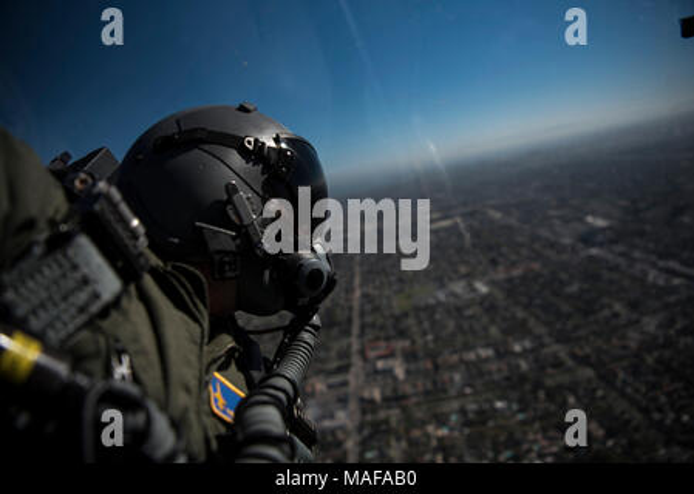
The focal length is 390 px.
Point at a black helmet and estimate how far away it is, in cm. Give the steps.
Position in the image: (218, 190)
Edge pixels: (166, 118), (289, 297)
Size in the image = √((289 - 166)² + (297 - 118)²) = 217 px
Actual size ≈ 32.7 cm
Depth = focal length × actual size / size in the image = 390 × 32.7 / 217 = 58.8 cm
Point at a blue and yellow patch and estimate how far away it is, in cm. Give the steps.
Position in the image: (224, 397)
Edge pixels: (217, 372), (231, 422)
Size in the image = √((231 - 217)² + (422 - 372)²) = 52 px
Actual size ≈ 6.6 cm
Depth = focal length × actual size / size in the image = 390 × 6.6 / 52 = 49.5 cm
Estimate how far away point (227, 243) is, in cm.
56.6
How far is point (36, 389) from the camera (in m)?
0.26
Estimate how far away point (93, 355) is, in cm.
29.6
